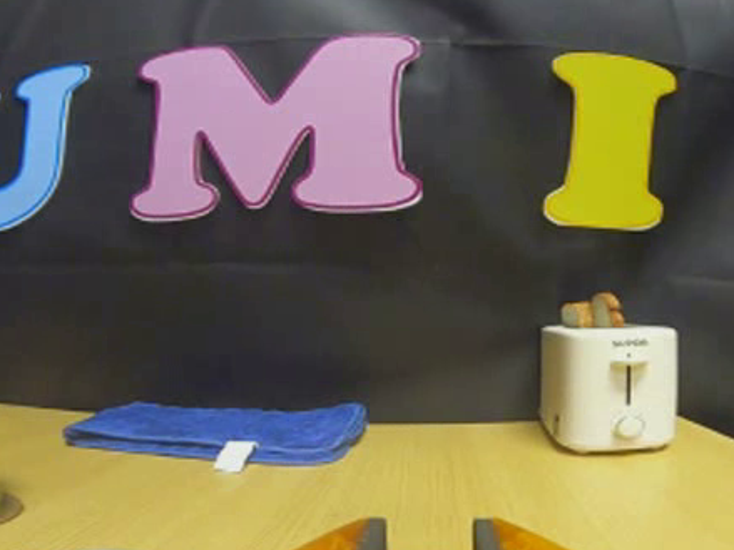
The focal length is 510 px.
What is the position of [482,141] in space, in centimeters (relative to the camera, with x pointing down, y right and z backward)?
(-19.1, 13.5, -59.1)

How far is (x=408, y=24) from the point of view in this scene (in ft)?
1.891

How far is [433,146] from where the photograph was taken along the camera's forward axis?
59.6 centimetres

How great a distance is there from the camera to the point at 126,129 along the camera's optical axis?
59.4 centimetres

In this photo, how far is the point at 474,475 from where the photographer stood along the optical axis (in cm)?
40.8

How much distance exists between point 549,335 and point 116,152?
623 mm

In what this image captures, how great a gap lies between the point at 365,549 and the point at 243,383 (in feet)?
1.814

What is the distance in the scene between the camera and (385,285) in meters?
0.618

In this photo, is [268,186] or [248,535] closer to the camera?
[248,535]

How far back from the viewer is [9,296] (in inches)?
24.42

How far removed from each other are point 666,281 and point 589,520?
0.429 meters

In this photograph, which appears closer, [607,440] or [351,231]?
[607,440]

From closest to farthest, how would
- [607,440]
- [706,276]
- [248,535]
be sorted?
[248,535]
[607,440]
[706,276]

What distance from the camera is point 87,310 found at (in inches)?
24.71

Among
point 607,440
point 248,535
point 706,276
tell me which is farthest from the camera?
point 706,276

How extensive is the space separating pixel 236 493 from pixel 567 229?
505mm

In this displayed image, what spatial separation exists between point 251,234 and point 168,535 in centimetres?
41.8

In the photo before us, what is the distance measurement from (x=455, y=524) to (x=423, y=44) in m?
0.600

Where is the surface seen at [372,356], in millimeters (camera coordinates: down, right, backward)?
(115, 6, -628)

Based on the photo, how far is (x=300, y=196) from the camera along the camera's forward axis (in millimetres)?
608

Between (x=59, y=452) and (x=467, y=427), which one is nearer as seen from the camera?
(x=59, y=452)

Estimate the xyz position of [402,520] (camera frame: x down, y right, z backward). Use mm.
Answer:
(193, 21, -316)

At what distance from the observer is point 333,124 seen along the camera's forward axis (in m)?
0.595
